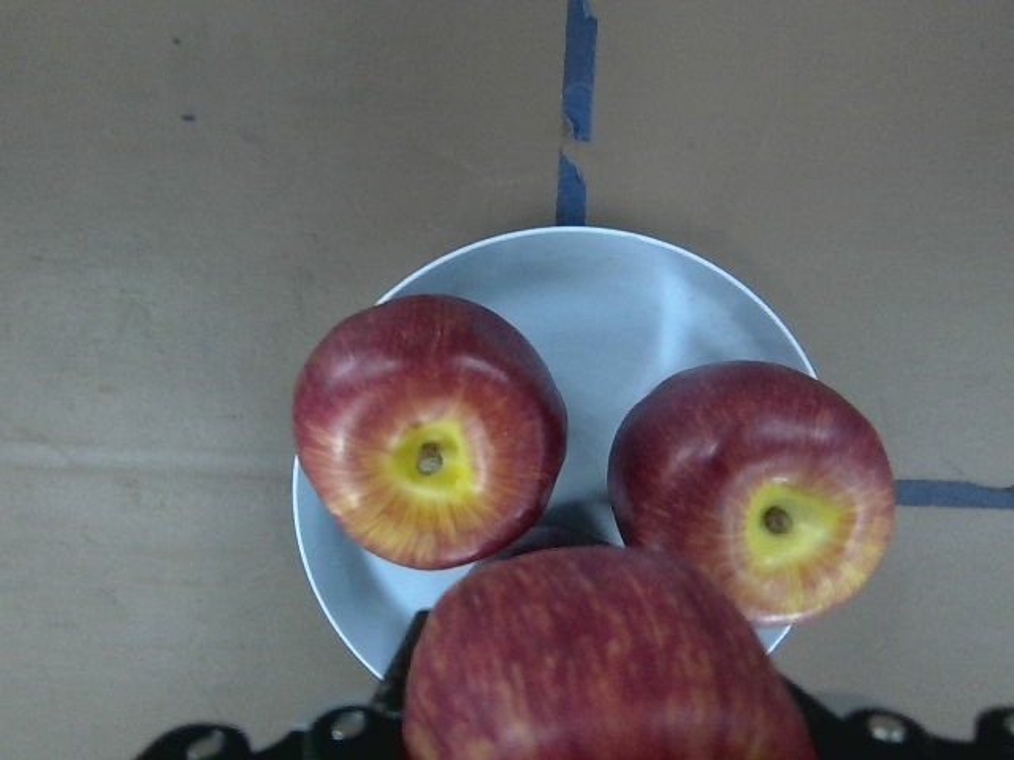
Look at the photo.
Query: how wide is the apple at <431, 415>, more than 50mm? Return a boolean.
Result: true
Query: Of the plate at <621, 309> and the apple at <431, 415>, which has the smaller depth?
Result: the apple
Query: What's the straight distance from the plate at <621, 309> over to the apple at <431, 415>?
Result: 0.089m
